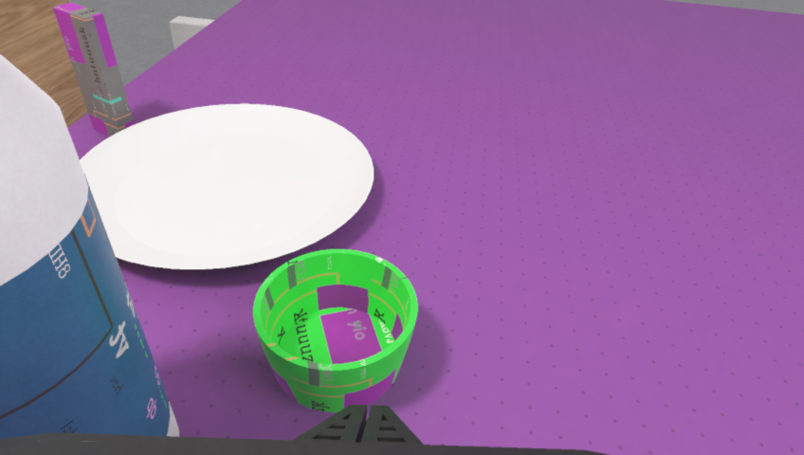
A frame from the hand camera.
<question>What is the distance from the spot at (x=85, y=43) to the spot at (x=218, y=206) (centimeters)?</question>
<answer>11 centimetres</answer>
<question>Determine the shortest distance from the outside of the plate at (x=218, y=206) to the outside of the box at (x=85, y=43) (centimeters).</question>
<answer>1 centimetre</answer>
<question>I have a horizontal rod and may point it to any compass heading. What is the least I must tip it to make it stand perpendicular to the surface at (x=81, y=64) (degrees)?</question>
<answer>0 degrees</answer>
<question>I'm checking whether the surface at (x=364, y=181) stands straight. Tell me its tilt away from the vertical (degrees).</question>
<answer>56 degrees</answer>
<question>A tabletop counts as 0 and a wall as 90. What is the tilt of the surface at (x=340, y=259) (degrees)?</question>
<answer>85 degrees</answer>
